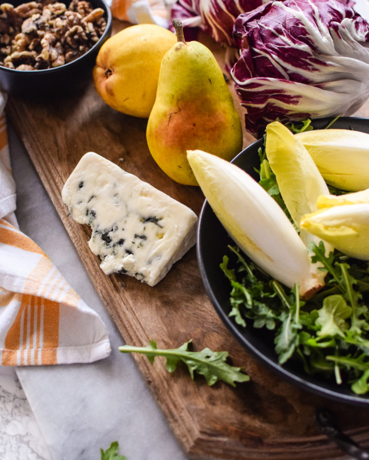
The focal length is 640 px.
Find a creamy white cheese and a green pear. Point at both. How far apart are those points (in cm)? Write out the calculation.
Creamy white cheese: at (128, 219), depth ≈ 44.5 cm
Green pear: at (192, 111), depth ≈ 42.9 cm
Gap in the image plane ≈ 8.4 cm
Depth gap = 44.5 - 42.9 = 1.6 cm
Distance = sqrt(gap in the image plane^2 + depth gap^2) = sqrt(8.4^2 + 1.6^2) = 8.6 cm
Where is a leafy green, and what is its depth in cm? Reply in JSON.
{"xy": [193, 362], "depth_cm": 40.1}
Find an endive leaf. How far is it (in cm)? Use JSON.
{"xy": [255, 222], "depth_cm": 37.8}
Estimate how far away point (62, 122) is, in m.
0.515
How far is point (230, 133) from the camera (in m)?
0.437
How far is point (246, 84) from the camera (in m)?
0.439
